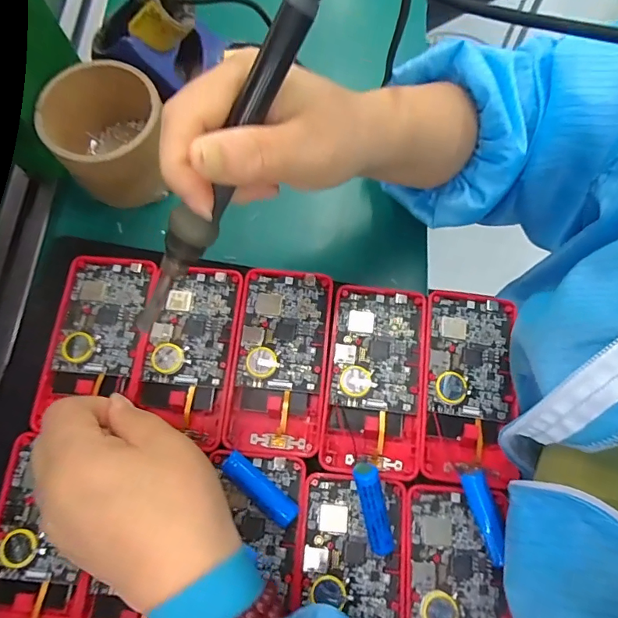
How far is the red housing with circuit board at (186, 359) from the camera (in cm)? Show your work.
Edge pixels: (231, 268), (204, 451)
True span ≈ 12.6 cm
Span in pixels = √((231 - 204)² + (451 - 268)²) = 185 px
Focal length ≈ 440 px
Distance = focal length · true span / span in pixels = 440 · 12.6 / 185 = 30.0 cm
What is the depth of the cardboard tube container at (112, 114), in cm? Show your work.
Edge pixels: (111, 60), (111, 206)
True span ≈ 11.0 cm
Span in pixels = 206 - 60 = 146 px
Distance = focal length · true span / span in pixels = 440 · 11.0 / 146 = 33.2 cm
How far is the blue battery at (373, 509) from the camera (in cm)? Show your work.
Edge pixels: (363, 461), (385, 556)
True span ≈ 5.6 cm
Span in pixels = √((385 - 363)² + (556 - 461)²) = 98 px
Distance = focal length · true span / span in pixels = 440 · 5.6 / 98 = 25.1 cm
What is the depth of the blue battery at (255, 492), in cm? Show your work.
Edge pixels: (225, 459), (294, 522)
True span ≈ 5.6 cm
Span in pixels = √((294 - 225)² + (522 - 459)²) = 93 px
Distance = focal length · true span / span in pixels = 440 · 5.6 / 93 = 26.5 cm
